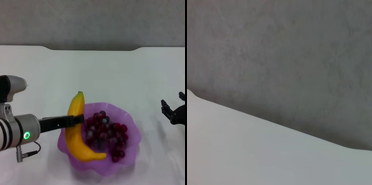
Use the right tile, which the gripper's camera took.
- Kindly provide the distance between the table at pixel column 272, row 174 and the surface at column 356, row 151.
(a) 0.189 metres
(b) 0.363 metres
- (a) 0.189 metres
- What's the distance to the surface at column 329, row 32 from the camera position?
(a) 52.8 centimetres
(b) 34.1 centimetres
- (a) 52.8 centimetres
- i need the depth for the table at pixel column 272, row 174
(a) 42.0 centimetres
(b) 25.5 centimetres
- (a) 42.0 centimetres
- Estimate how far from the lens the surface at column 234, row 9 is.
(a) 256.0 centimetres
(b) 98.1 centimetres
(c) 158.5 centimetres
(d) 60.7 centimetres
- (d) 60.7 centimetres
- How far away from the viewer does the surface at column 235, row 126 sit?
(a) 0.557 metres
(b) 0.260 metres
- (a) 0.557 metres
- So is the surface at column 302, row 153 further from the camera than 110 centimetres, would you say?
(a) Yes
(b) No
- (b) No
